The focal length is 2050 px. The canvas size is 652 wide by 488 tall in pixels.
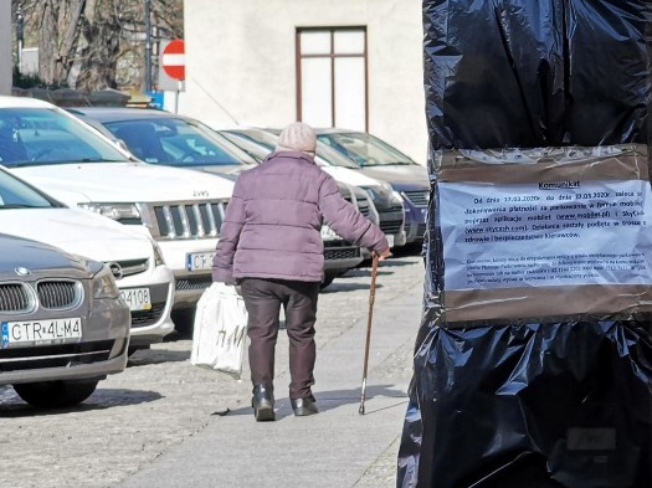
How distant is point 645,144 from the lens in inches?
181

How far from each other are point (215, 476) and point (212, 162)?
1042 cm

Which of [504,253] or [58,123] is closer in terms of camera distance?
[504,253]

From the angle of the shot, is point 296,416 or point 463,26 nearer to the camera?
point 463,26

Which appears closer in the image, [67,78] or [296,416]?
[296,416]

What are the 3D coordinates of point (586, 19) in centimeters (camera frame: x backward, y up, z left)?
(-459, 50, -58)

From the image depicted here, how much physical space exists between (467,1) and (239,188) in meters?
7.04

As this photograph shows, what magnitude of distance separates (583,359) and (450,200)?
463mm

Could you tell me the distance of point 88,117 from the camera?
64.5 ft

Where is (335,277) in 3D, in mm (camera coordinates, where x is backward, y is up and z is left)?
(-22751, -372, -110)

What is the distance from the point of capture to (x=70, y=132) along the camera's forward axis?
17.1m

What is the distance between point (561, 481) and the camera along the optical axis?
4.53 m

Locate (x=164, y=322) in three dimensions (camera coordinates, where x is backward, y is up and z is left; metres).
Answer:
(-13.98, -0.53, 1.10)

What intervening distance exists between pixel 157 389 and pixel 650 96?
8.78 meters

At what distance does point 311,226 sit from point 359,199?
33.6ft

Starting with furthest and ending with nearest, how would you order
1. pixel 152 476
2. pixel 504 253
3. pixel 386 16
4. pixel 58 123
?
pixel 386 16 → pixel 58 123 → pixel 152 476 → pixel 504 253

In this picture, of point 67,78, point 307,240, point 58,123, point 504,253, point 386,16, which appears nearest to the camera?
point 504,253

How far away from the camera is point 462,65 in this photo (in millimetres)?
4589

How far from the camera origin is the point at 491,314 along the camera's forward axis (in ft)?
15.0

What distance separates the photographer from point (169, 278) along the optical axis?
1394cm

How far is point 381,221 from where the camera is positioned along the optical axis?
23278 mm

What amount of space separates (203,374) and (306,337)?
2.42 meters

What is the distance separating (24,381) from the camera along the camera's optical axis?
1147cm
